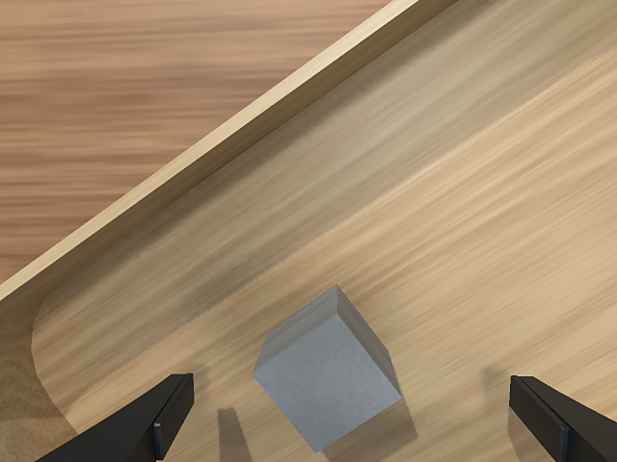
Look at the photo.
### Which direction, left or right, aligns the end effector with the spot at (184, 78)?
left

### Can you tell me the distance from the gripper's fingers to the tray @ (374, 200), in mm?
62

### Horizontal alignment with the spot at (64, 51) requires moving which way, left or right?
left

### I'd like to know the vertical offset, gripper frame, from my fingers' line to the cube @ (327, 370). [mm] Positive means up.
+10

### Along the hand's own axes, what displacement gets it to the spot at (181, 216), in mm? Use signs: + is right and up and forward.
(-58, +52, +23)

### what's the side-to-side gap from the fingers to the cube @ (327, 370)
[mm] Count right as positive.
-7

